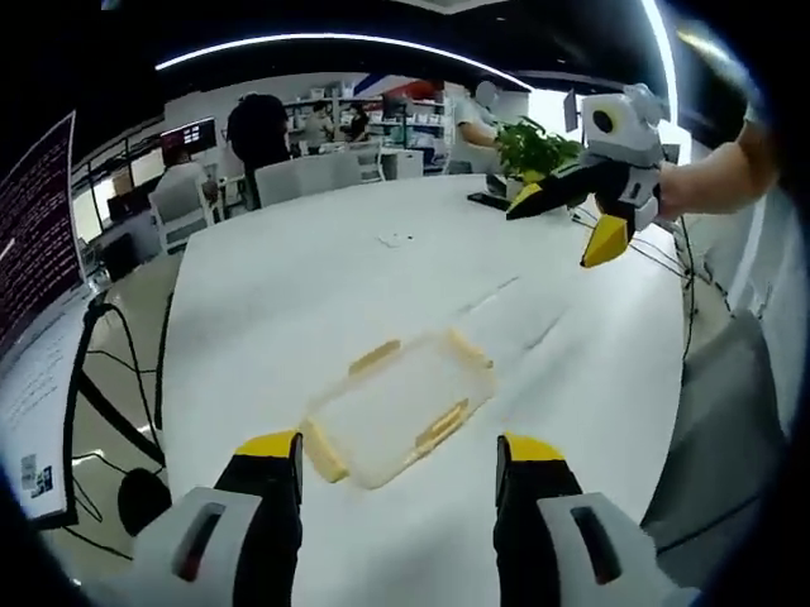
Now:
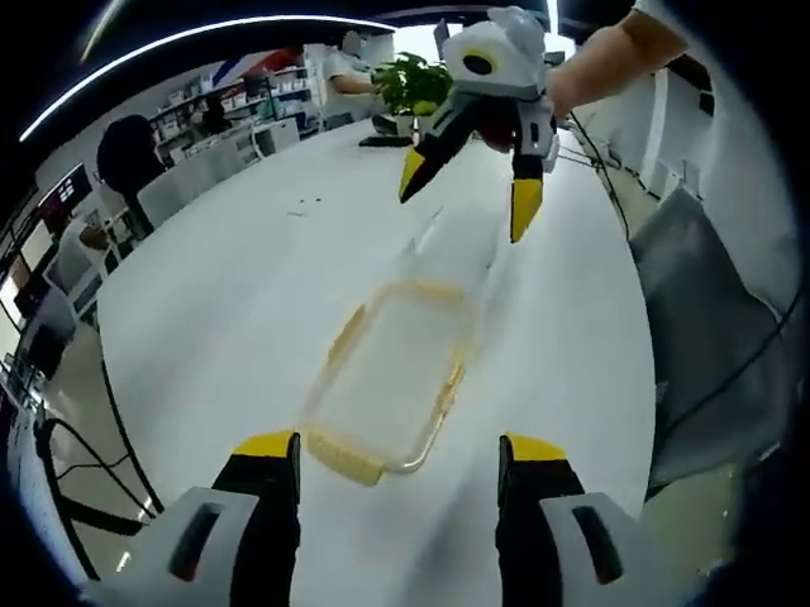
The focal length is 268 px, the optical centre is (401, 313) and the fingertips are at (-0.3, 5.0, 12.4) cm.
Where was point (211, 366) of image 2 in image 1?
[257, 341]
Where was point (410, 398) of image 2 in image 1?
[397, 431]
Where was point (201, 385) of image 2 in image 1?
[241, 353]
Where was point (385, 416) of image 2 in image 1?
[370, 435]
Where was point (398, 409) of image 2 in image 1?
[384, 434]
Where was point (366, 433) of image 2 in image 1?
[348, 441]
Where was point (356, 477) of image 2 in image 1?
[322, 470]
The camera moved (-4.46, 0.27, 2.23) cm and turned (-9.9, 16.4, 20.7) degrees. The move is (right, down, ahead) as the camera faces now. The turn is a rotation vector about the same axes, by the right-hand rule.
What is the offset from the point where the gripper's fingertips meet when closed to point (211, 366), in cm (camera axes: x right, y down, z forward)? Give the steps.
Match in image 1: (257, 341)
Lens distortion: too large to triangulate
Depth ≈ 23.7 cm
Right of the camera ≈ -20.9 cm
Down from the camera ≈ 5.8 cm
From the fingertips = (right, down, depth) - fingertips = (-20.9, 5.8, 23.7) - (-0.3, 5.0, 12.4) = (-20.6, 0.8, 11.3) cm
Would the fingertips close on that exact spot? no
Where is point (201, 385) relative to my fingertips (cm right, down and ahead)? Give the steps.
Match in image 1: (241, 353)
Lens distortion: too large to triangulate
Depth ≈ 22.2 cm
Right of the camera ≈ -21.5 cm
Down from the camera ≈ 7.7 cm
From the fingertips = (right, down, depth) - fingertips = (-21.5, 7.7, 22.2) - (-0.3, 5.0, 12.4) = (-21.2, 2.7, 9.8) cm
Would the fingertips close on that exact spot? no
